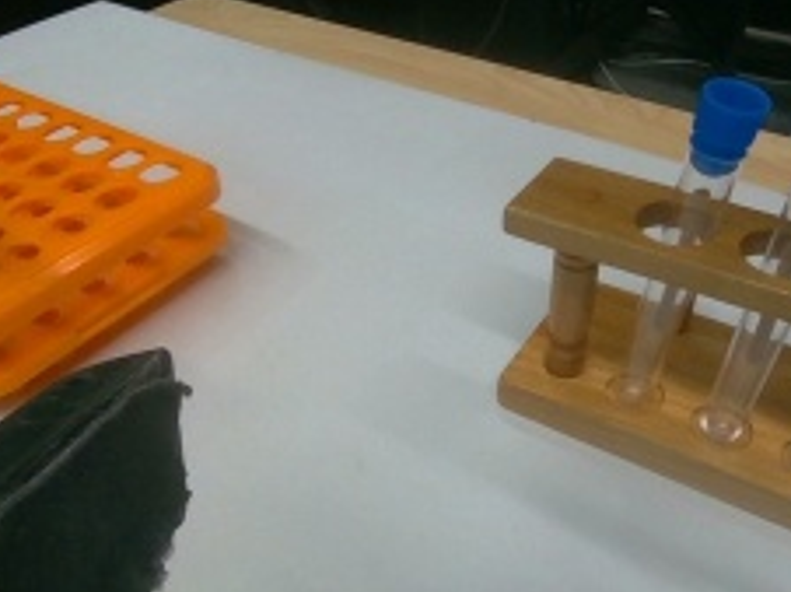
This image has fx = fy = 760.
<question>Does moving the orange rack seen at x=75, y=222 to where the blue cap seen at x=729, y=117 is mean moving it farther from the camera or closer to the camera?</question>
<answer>closer</answer>
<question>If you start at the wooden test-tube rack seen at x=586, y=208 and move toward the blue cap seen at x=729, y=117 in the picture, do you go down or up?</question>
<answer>up</answer>
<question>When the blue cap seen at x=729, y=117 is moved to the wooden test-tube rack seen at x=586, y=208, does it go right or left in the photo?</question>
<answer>left</answer>
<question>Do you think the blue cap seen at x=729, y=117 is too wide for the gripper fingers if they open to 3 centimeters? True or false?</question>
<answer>false</answer>
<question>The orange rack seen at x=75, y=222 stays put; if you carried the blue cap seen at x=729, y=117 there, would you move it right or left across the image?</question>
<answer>left</answer>
